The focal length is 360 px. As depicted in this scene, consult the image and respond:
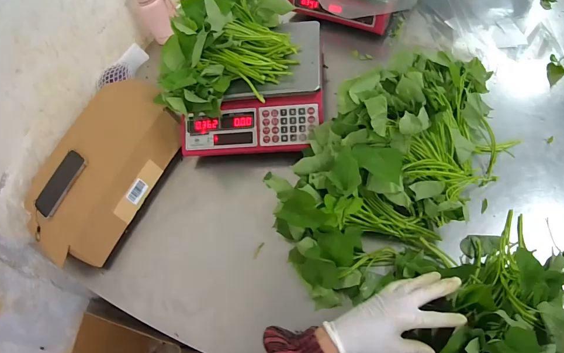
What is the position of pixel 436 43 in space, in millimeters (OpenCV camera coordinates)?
(403, -346, 833)

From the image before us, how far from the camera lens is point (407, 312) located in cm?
35.5

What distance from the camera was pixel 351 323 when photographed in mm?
363

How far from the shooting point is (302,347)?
1.166 feet

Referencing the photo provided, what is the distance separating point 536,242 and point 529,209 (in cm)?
7.0

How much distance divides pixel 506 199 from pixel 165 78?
2.344 ft

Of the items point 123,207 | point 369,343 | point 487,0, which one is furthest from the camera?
point 487,0

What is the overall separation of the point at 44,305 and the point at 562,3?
6.350 ft

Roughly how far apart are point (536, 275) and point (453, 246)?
202mm

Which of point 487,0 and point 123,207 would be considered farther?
point 487,0

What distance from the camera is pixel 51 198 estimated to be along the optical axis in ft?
2.270

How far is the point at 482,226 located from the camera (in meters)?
0.590

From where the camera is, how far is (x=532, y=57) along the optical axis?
0.776 metres

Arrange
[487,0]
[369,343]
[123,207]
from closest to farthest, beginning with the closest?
[369,343] → [123,207] → [487,0]

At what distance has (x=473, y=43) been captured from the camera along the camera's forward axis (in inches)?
31.92

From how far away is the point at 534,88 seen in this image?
72.4 centimetres

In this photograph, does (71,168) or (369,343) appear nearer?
(369,343)

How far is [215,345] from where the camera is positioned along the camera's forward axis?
0.583 m

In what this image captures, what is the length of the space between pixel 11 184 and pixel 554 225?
119.8cm

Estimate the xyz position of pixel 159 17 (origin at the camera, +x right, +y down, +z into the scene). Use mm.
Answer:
(-377, -467, 962)

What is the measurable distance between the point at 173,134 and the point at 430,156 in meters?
0.534

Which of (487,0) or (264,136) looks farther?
(487,0)

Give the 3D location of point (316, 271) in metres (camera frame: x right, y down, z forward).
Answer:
(0.054, 0.157, 0.575)
